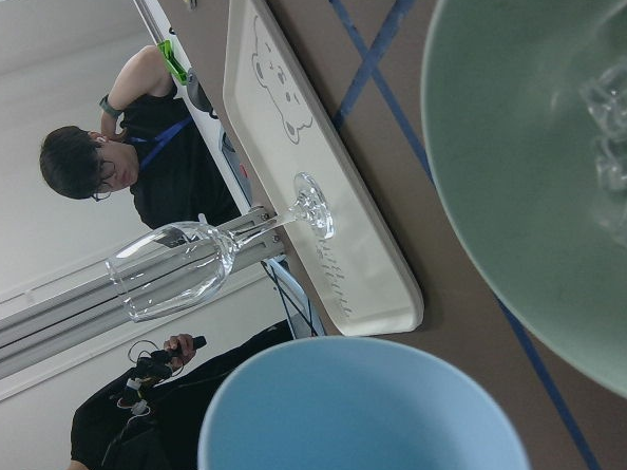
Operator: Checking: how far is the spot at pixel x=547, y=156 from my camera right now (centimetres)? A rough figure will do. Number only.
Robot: 18
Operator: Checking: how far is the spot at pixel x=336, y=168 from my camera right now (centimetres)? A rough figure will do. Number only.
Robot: 40
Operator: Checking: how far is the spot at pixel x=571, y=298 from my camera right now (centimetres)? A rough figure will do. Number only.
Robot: 17
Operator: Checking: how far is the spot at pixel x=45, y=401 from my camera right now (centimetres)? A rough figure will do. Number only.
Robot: 216
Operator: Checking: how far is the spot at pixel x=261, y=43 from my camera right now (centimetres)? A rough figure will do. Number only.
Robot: 43
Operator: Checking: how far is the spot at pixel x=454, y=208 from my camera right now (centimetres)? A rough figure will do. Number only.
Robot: 18
